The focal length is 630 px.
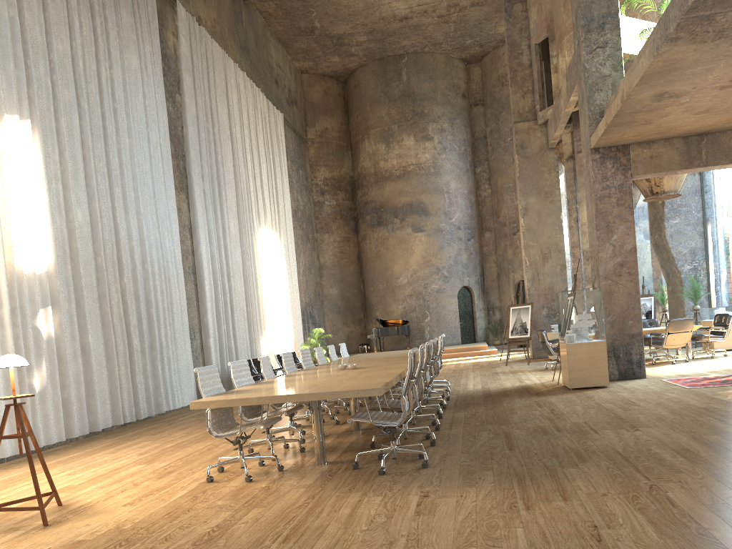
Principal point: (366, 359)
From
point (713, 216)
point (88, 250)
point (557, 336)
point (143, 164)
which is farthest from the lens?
point (713, 216)

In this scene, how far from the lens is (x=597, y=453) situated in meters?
5.30

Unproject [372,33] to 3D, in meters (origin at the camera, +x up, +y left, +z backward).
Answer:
(11.42, -0.21, -22.04)

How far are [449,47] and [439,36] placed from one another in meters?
1.07

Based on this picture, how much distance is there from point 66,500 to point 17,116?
5609 millimetres

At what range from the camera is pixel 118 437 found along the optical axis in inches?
362

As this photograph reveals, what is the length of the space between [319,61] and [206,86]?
10.7m

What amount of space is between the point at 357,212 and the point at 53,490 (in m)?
22.4

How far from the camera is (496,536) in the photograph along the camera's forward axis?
351 cm

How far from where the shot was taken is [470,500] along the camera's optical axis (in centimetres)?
427

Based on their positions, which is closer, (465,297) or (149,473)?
(149,473)

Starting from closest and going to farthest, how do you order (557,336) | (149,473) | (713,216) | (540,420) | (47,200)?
(149,473), (540,420), (47,200), (557,336), (713,216)

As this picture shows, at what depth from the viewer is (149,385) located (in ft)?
36.1

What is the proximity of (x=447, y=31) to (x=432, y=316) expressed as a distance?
10.2 m

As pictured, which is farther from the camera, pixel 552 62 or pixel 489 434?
pixel 552 62

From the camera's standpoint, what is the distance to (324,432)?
25.8 ft

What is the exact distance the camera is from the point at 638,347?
34.1 ft

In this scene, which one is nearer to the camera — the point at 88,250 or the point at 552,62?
the point at 88,250

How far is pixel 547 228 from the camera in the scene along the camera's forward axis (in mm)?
17188

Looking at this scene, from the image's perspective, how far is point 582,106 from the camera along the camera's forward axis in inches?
421

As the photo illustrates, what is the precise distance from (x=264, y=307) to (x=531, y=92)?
9.38 m

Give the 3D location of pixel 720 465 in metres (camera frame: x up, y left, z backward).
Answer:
(-0.77, -2.57, -4.56)

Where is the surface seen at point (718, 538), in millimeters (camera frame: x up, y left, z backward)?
(-906, -1780, -3176)
